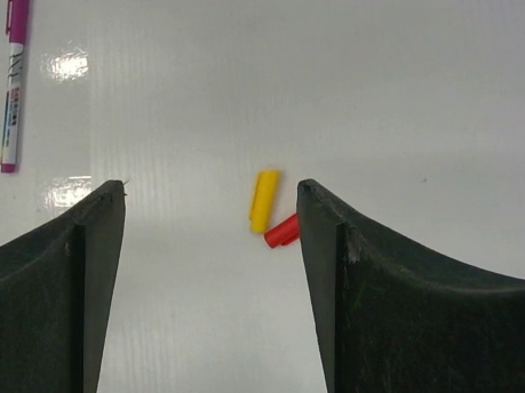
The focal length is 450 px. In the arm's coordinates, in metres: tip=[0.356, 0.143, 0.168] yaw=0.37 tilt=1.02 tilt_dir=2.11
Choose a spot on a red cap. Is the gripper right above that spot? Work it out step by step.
Red cap: pixel (281, 231)
Spot straight below the gripper: (272, 189)
Error right in the image ≈ 0.005 m
Error up in the image ≈ -0.027 m
Image right, in the arm's axes = (cos(yaw), sin(yaw)) = (cos(0.37), sin(0.37)) = (0.932, 0.362)
Image up, in the arm's axes = (-sin(yaw), cos(yaw)) = (-0.362, 0.932)
Move = error right × image right + error up × image up = 0.005 × (0.932, 0.362) + (-0.027) × (-0.362, 0.932) = (0.014, -0.023) m
New position = tip + move = (0.356, 0.143) + (0.014, -0.023) = (0.370, 0.120) m
Distance to move = √(0.014² + (-0.023)²) = 0.027 m
Lined up (within 0.02 m)? 0.027 ≥ 0.02, so no
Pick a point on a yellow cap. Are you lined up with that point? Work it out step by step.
Yellow cap: pixel (264, 200)
Spot straight below the gripper: (272, 189)
Error right in the image ≈ -0.005 m
Error up in the image ≈ -0.007 m
Image right, in the arm's axes = (cos(yaw), sin(yaw)) = (cos(0.37), sin(0.37)) = (0.932, 0.362)
Image up, in the arm's axes = (-sin(yaw), cos(yaw)) = (-0.362, 0.932)
Move = error right × image right + error up × image up = -0.005 × (0.932, 0.362) + (-0.007) × (-0.362, 0.932) = (-0.002, -0.008) m
New position = tip + move = (0.356, 0.143) + (-0.002, -0.008) = (0.354, 0.135) m
Distance to move = √((-0.002)² + (-0.008)²) = 0.008 m
Lined up (within 0.02 m)? 0.008 < 0.02, so yes
